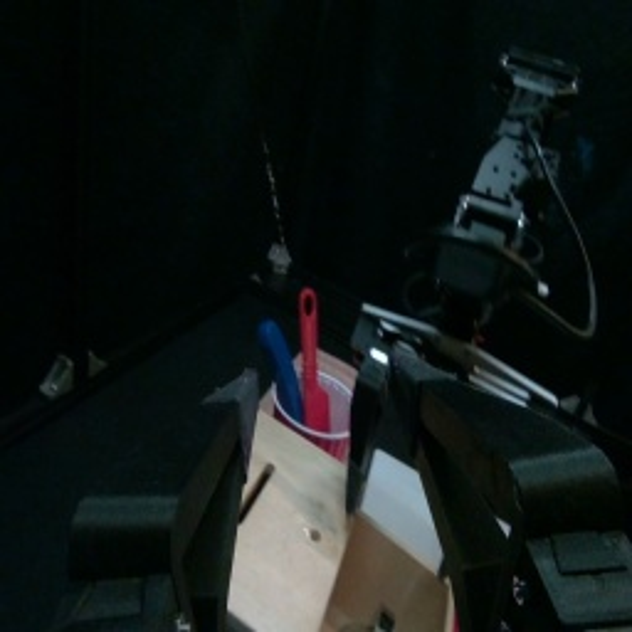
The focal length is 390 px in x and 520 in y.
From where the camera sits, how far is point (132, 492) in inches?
2.96

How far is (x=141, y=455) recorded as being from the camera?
0.088m

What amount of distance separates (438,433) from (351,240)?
808 mm

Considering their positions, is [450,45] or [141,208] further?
[450,45]

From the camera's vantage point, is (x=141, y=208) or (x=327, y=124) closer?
(x=141, y=208)

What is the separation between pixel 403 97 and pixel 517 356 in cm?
48.7

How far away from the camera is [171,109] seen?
1.681 ft

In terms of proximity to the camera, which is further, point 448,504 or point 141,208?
point 141,208

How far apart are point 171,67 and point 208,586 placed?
516mm

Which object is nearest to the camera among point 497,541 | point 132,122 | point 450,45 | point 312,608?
point 497,541

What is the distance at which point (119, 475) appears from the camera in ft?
0.265

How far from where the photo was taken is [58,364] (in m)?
0.442

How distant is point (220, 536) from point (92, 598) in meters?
0.042

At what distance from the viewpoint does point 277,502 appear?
0.285m

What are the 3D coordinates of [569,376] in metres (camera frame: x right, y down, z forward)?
(0.541, 0.096, 0.816)

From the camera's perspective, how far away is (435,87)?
30.55 inches

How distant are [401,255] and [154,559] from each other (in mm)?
838

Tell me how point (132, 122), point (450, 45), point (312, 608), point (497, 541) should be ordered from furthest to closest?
point (450, 45)
point (132, 122)
point (312, 608)
point (497, 541)

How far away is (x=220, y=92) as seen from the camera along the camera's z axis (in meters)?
0.592

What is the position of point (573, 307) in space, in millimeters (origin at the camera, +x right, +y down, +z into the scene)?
(543, -15, 803)

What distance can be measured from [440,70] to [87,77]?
644mm

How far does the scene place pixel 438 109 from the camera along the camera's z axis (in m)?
0.782

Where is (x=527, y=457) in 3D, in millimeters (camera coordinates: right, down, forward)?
(42, 21, 76)
